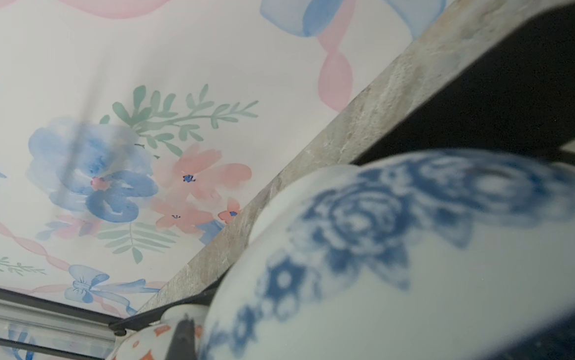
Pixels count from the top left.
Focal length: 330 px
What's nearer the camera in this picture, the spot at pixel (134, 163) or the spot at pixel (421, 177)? The spot at pixel (421, 177)
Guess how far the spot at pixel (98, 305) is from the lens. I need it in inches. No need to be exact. 22 inches
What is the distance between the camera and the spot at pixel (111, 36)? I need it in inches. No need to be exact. 8 inches
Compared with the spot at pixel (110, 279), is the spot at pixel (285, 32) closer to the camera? Yes
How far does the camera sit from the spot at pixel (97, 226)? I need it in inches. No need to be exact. 15 inches
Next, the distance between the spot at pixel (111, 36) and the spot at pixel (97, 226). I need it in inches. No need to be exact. 10 inches
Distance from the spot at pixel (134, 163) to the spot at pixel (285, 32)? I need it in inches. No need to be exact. 7 inches
